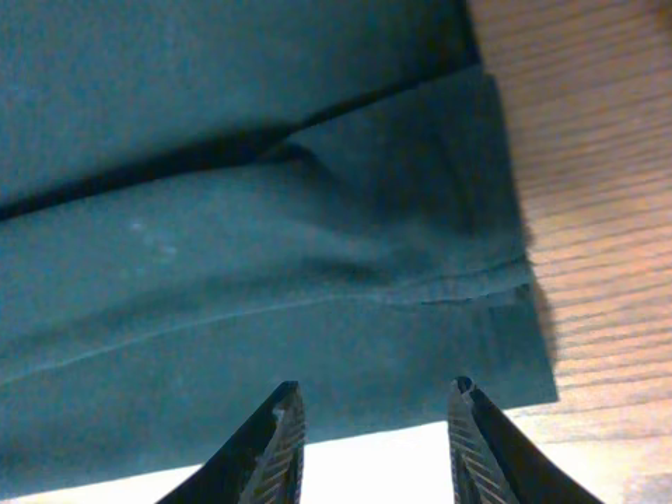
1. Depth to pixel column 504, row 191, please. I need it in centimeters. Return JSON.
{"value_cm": 14.9}
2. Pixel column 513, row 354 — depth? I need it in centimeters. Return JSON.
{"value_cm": 16.1}
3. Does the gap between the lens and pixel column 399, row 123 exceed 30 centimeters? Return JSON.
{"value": false}
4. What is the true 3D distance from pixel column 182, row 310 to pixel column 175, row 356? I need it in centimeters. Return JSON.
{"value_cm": 2.0}
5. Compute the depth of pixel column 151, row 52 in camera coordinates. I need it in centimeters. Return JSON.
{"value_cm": 16.1}
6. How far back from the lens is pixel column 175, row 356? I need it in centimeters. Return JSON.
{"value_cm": 18.6}
